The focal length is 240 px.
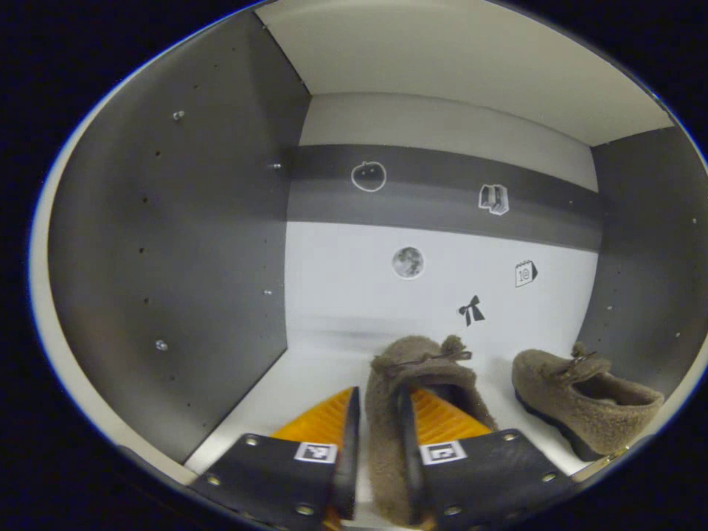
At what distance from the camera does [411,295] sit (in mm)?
303

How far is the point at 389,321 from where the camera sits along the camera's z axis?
0.31 metres

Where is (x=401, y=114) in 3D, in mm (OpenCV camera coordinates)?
(61, -241, 262)

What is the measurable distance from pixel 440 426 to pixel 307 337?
0.866 feet

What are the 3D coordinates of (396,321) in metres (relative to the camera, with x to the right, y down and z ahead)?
(0.057, 0.087, 0.309)

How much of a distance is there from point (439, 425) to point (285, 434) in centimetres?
7.3

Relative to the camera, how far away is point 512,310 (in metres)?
0.29

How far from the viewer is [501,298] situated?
0.954ft

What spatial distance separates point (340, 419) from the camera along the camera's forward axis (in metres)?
0.10

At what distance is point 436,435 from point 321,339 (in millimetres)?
261

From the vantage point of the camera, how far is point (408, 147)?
0.895 ft

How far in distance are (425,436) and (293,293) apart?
0.27 meters

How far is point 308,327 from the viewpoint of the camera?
0.32m

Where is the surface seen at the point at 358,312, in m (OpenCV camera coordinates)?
(0.005, 0.072, 0.311)

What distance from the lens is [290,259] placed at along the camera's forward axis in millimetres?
308

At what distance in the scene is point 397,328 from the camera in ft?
1.02

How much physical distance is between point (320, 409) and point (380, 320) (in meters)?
0.21
